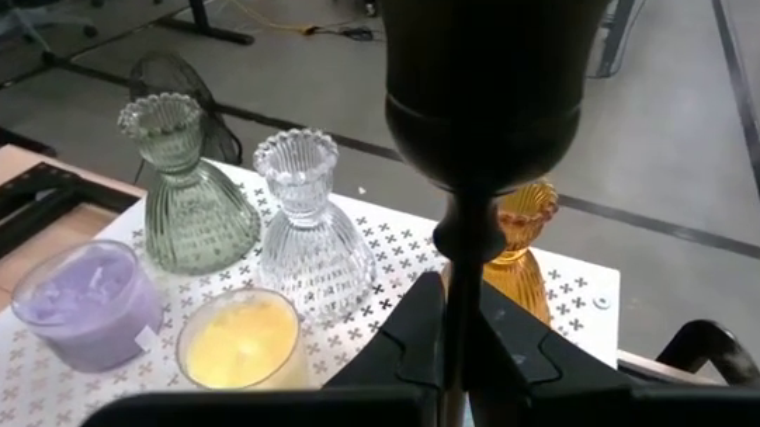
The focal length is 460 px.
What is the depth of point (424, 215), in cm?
179.4
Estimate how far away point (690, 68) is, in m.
2.79
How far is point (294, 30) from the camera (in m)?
2.99
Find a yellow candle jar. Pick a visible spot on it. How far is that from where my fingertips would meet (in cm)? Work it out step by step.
Where the fingertips would meet: pixel (457, 290), depth ≈ 10.9 cm
Yellow candle jar: pixel (240, 347), depth ≈ 19.4 cm
Forward = object depth - fingertip depth = 19.4 - 10.9 = 8.5 cm
Right of the fingertips ≈ -8.4 cm
Down from the fingertips ≈ 3.9 cm
Straight-line distance = √(forward² + right² + down²) = √(8.5² + (-8.4)² + 3.9²) = 12.6 cm
